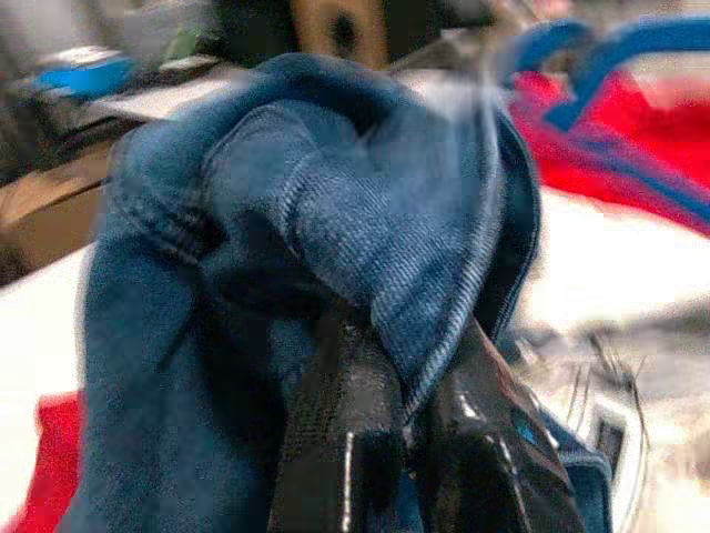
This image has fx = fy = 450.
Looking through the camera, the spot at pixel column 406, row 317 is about 2.5 inches away.
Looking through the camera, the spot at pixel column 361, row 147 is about 4.0 inches away.
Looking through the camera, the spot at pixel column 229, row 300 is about 4.2 inches away.
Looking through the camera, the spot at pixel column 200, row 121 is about 4.1 inches away.
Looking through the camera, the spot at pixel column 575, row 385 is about 9.9 inches away.
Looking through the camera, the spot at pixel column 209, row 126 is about 4.1 inches away.
